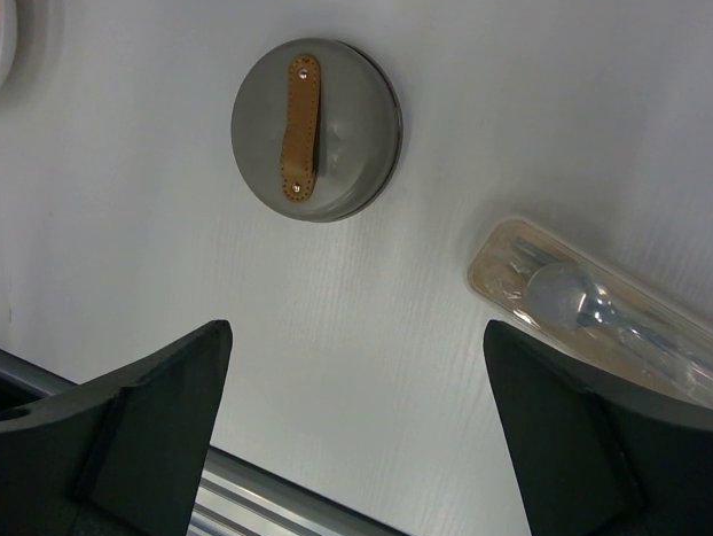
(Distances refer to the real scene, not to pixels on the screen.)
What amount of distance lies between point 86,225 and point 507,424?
1.216 ft

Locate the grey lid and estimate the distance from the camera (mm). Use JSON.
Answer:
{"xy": [315, 129], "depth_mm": 257}

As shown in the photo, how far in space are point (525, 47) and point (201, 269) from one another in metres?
0.26

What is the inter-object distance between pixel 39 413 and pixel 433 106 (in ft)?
0.78

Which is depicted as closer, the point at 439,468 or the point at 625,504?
the point at 625,504

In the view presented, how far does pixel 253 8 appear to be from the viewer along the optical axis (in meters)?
0.28

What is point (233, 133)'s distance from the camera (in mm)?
282

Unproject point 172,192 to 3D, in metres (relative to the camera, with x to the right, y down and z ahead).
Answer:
(-0.137, -0.056, 0.334)

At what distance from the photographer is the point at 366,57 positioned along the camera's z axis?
0.26 meters

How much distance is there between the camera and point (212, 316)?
34.4 centimetres

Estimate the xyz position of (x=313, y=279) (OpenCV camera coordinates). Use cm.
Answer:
(-2.9, 0.8, 30.7)

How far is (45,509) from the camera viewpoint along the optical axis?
6.4cm

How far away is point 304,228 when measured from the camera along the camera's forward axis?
0.991ft

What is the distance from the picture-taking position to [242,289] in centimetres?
33.0

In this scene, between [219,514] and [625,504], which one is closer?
[625,504]

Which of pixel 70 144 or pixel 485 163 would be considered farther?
pixel 70 144

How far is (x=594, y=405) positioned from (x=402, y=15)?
9.54 inches

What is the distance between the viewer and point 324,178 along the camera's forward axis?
26.3 centimetres
